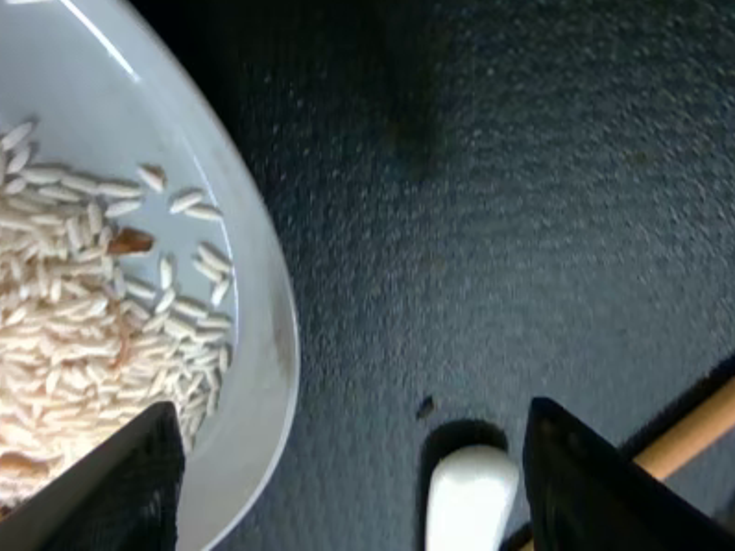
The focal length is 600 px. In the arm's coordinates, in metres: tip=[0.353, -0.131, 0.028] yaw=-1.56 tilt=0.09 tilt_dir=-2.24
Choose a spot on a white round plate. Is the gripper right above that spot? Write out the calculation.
White round plate: at (67, 60)
Spot straight below the gripper: (342, 302)
Offset right in the image: about -0.042 m
Offset up in the image: about 0.052 m
Image right, in the arm's axes = (cos(yaw), sin(yaw)) = (cos(-1.56), sin(-1.56)) = (0.011, -1.000)
Image up, in the arm's axes = (-sin(yaw), cos(yaw)) = (1.000, 0.011)
Move = offset right * image right + offset up * image up = -0.042 * (0.011, -1.000) + 0.052 * (1.000, 0.011) = (0.052, 0.043) m
Target = tip + move = (0.353, -0.131) + (0.052, 0.043) = (0.405, -0.088) m
Distance to move = sqrt(0.052^2 + 0.043^2) = 0.067 m
Lined up (within 0.02 m)? 0.067 >= 0.02, so no
